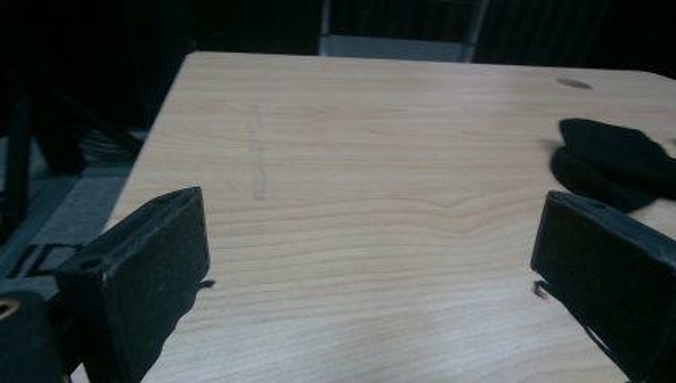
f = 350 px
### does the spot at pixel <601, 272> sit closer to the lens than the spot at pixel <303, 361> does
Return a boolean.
True

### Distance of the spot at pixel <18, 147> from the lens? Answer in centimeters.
Around 105.7cm.

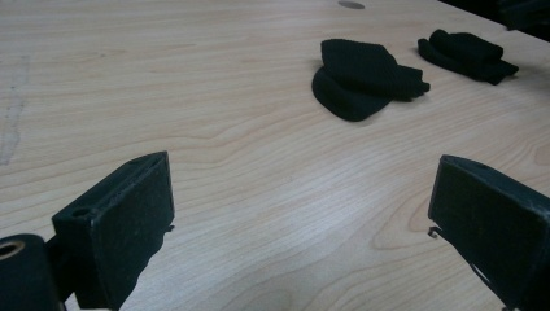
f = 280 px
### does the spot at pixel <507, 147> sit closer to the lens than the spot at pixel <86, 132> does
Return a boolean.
False

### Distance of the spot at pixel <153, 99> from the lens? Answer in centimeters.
Around 23.1cm.

